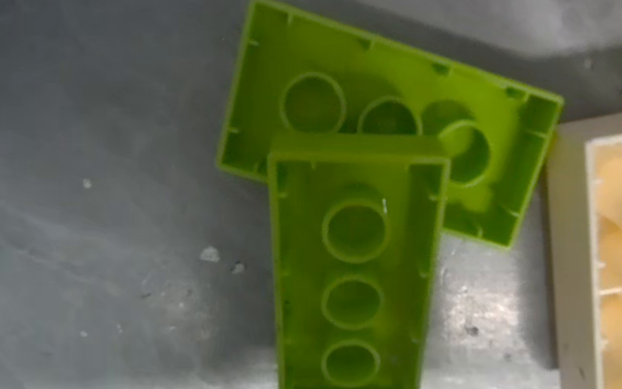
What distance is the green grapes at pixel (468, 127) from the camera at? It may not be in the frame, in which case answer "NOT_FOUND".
NOT_FOUND
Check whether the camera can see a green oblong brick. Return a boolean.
true
